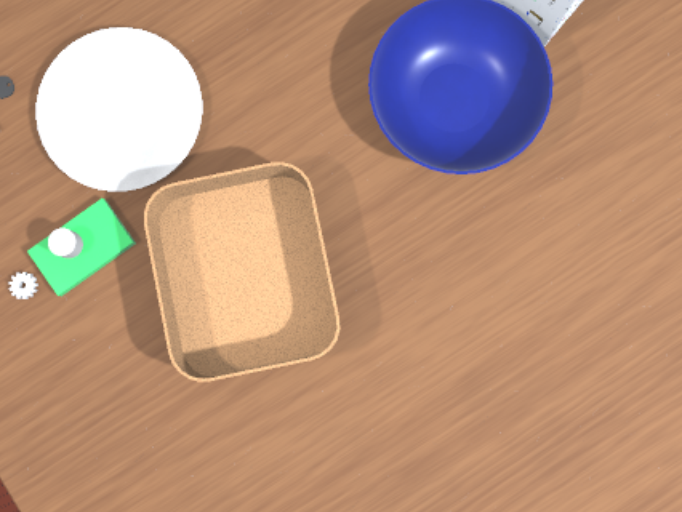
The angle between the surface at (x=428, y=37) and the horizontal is 43°.
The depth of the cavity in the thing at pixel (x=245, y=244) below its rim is 2.5 in.
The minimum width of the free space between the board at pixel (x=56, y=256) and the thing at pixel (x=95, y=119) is 0.3 in.
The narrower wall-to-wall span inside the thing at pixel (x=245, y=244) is 6.2 in.
